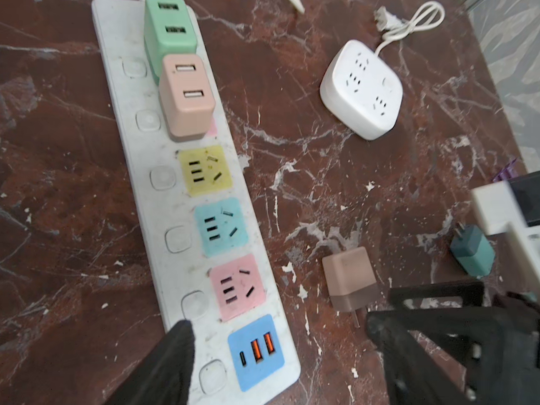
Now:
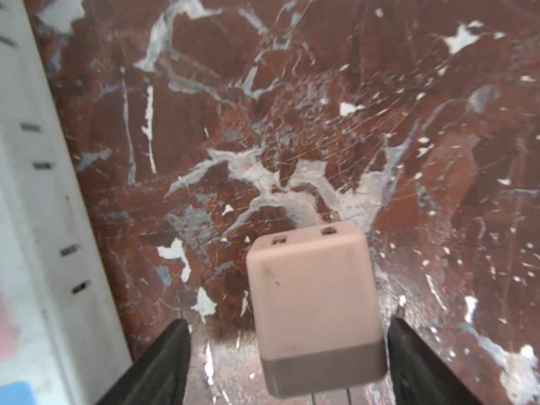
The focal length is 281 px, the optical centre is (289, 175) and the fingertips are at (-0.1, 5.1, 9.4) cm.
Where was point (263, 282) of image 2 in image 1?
[341, 264]
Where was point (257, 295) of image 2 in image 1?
[339, 270]
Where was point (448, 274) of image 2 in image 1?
[382, 269]
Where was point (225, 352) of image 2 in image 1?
[313, 315]
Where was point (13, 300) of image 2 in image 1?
[264, 277]
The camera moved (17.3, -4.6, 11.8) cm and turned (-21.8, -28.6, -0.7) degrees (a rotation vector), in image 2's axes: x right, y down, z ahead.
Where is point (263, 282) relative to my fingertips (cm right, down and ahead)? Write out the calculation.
Same point in image 1: (341, 264)
Lens distortion: small
With the camera's turn undone = (341, 264) rotated by (21.8, 28.6, 0.7) degrees = (510, 162)
Parallax in x = 510 - 263 = 247 px
Pixels from centre = 510 - 289 = 221 px
Depth = (focal length * move right - pixels from centre * move ahead) / parallax = (281 * 17.3 - 221 * 11.8) / 247 = (4861.3 - 2607.8) / 247 = 2253.5 / 247 = 9.1 cm
Right of the camera: about -0.8 cm
Down from the camera: about 3.2 cm
Offset = (right, down, depth) - fingertips = (-0.8, 3.2, 9.1) - (-0.1, 5.1, 9.4) = (-0.7, -1.9, -0.3) cm
Between the fingers? no
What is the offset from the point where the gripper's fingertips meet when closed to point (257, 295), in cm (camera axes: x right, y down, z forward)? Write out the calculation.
Same point in image 1: (339, 270)
Lens distortion: small
With the camera's turn undone = (339, 270) rotated by (21.8, 28.6, 0.7) degrees = (505, 168)
Parallax in x = 505 - 257 = 248 px
Pixels from centre = 505 - 289 = 216 px
Depth = (focal length * move right - pixels from centre * move ahead) / parallax = (281 * 17.3 - 216 * 11.8) / 248 = (4861.3 - 2548.8) / 248 = 2312.5 / 248 = 9.3 cm
Right of the camera: about -1.1 cm
Down from the camera: about 3.7 cm
Offset = (right, down, depth) - fingertips = (-1.1, 3.7, 9.3) - (-0.1, 5.1, 9.4) = (-1.0, -1.4, -0.1) cm
Between the fingers? maybe
